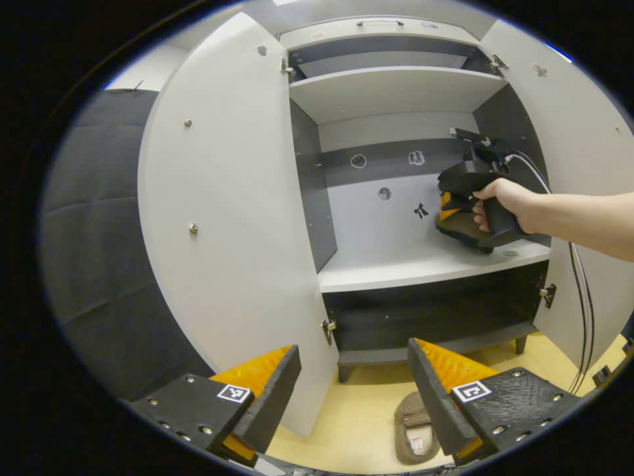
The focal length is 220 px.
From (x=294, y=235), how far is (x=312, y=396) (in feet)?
0.95

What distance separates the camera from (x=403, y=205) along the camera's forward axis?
0.53 m

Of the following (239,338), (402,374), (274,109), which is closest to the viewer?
(239,338)

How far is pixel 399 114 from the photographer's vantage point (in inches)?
19.05

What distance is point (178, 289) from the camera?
11.8 cm

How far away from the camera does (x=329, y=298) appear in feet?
1.38

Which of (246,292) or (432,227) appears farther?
(432,227)

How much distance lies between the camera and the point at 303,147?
43.2 centimetres

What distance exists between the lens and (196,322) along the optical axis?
12.4 cm

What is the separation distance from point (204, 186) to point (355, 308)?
0.54 m

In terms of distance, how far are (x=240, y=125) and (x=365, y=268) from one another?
345mm

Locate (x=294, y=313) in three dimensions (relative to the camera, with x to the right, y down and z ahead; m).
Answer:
(-0.033, 0.113, 0.262)

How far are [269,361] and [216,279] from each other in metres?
0.08

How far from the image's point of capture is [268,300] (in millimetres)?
217

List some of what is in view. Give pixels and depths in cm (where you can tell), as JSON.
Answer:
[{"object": "yellow floor", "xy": [360, 409]}, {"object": "brown fuzzy slipper", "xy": [414, 427]}, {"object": "tall grey-and-white shoe cabinet", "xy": [401, 198], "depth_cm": 53.3}]

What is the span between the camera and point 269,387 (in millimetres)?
84

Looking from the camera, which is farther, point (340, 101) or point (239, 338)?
point (340, 101)

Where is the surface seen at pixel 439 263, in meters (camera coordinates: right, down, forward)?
(0.219, 0.053, 0.331)
